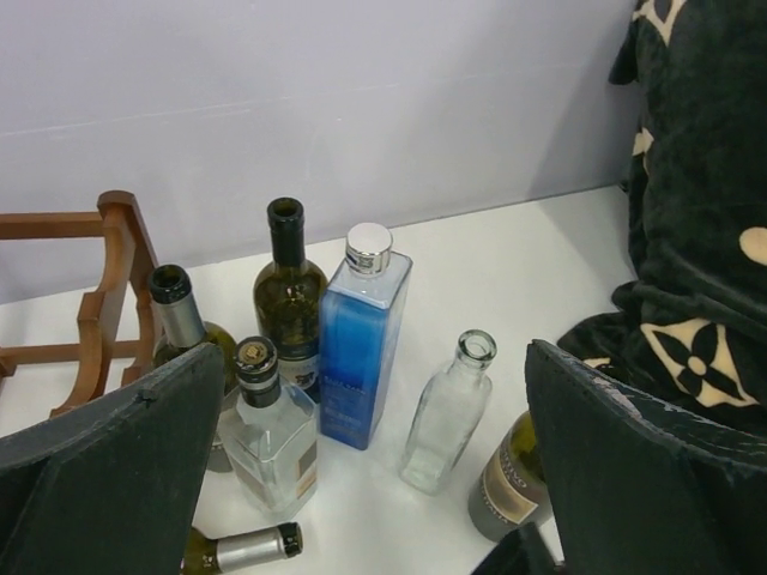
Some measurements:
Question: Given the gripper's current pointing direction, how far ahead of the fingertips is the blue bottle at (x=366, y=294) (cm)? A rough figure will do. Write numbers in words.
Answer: seventeen centimetres

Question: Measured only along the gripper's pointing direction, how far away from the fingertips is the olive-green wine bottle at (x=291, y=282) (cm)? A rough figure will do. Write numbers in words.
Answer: twenty-two centimetres

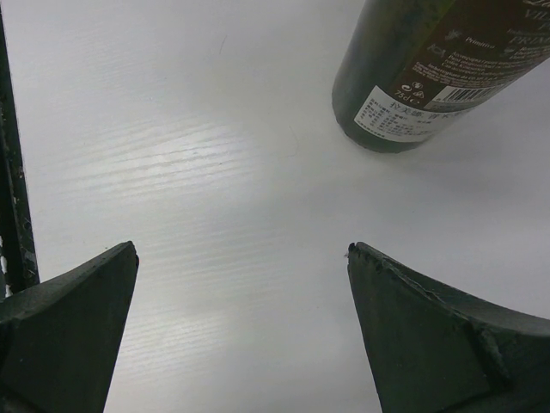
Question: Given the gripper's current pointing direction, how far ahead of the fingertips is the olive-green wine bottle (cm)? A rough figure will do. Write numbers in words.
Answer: four centimetres

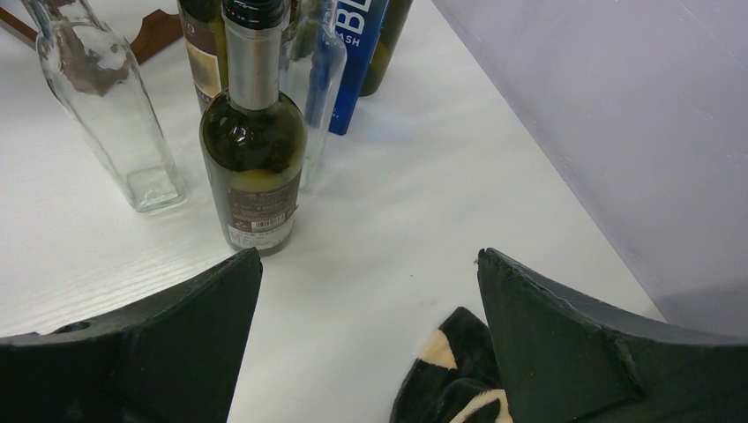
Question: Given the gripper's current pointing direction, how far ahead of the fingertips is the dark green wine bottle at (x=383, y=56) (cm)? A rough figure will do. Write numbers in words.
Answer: thirty-nine centimetres

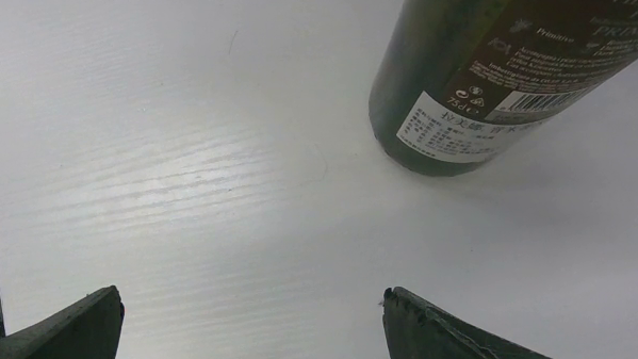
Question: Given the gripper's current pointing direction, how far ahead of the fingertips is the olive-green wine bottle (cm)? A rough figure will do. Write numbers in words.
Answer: four centimetres

